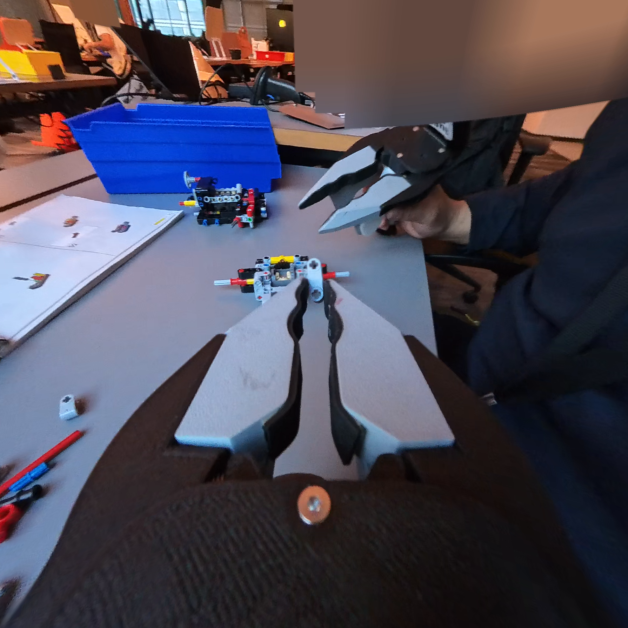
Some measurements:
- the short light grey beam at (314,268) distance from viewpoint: 14.6 cm
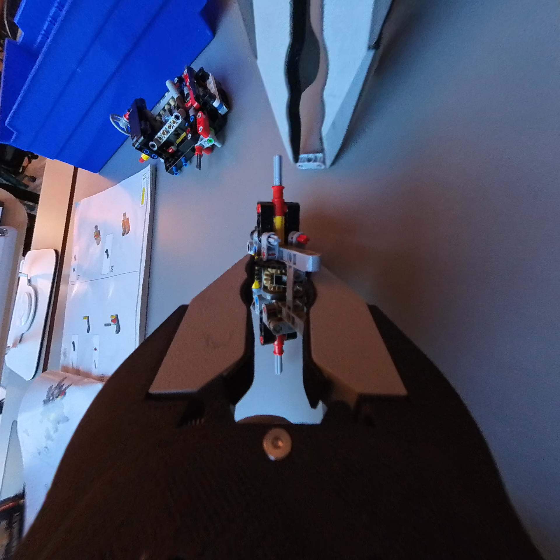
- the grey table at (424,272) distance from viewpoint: 13.6 cm
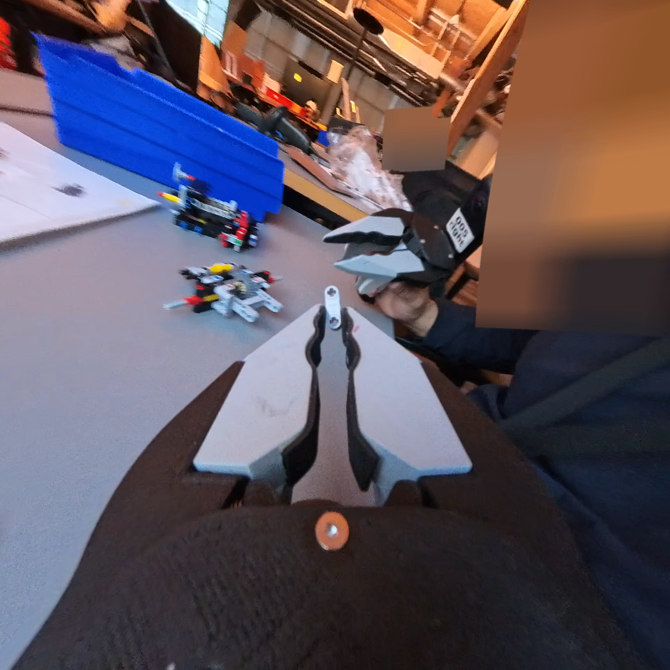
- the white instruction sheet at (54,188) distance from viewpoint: 27.6 cm
